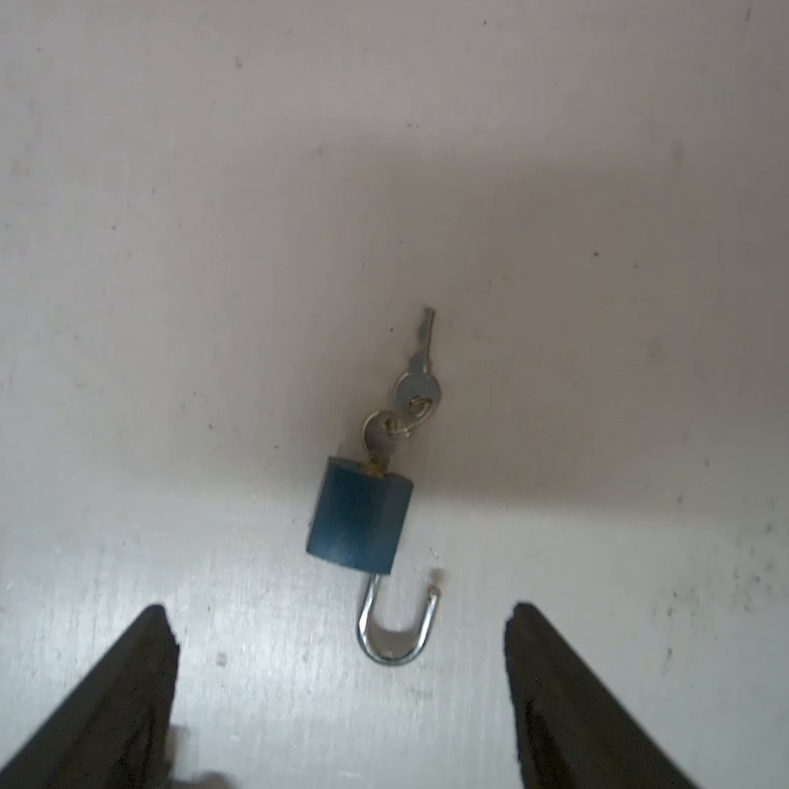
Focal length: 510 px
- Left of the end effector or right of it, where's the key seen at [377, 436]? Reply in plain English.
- Aligning the TCP with the key seen at [377, 436] requires a shift to the right.
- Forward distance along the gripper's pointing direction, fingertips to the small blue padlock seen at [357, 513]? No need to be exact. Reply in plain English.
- Along where the gripper points, the separation between its tips and the small blue padlock seen at [357, 513] is 0.04 metres.
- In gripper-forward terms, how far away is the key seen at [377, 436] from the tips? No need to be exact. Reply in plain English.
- The gripper's remaining advance to be level with the key seen at [377, 436] is 0.06 metres.
